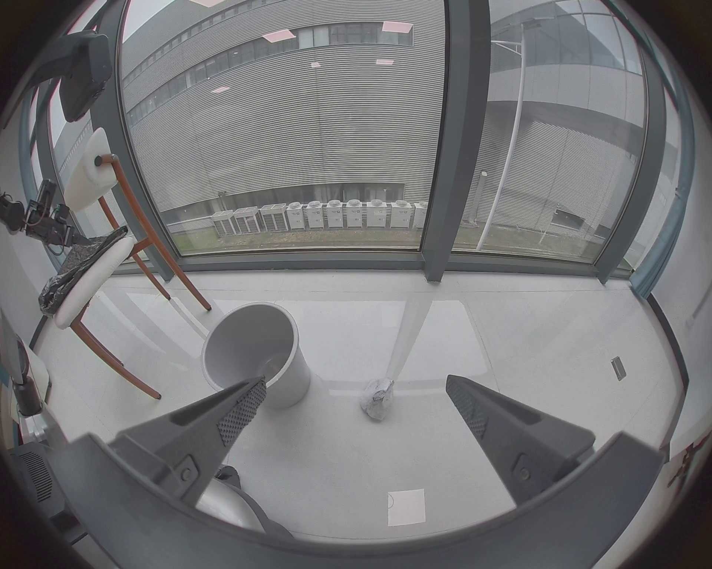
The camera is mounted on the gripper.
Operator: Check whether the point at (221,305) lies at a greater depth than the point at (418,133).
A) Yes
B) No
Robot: A) Yes
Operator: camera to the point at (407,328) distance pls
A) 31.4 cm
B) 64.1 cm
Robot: B) 64.1 cm
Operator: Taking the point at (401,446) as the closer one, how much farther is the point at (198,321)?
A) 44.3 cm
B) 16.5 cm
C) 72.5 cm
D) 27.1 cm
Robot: D) 27.1 cm
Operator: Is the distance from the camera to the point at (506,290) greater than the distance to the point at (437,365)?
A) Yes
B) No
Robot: A) Yes
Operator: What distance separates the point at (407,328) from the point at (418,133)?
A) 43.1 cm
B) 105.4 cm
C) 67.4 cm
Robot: C) 67.4 cm
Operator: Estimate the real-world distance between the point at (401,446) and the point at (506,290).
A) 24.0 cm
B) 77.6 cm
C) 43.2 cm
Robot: B) 77.6 cm
